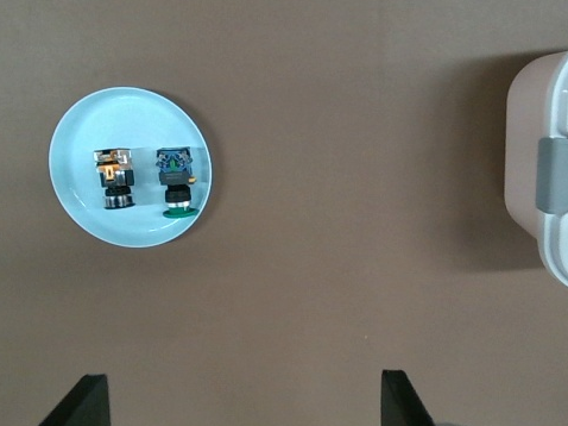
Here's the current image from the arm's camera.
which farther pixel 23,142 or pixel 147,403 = pixel 147,403
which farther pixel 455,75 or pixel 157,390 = pixel 157,390
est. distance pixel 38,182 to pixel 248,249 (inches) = 10.3
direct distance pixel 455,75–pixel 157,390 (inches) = 21.4
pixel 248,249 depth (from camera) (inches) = 22.2
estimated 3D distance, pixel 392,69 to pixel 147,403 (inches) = 20.9
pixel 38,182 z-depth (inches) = 21.2
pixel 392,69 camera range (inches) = 19.8
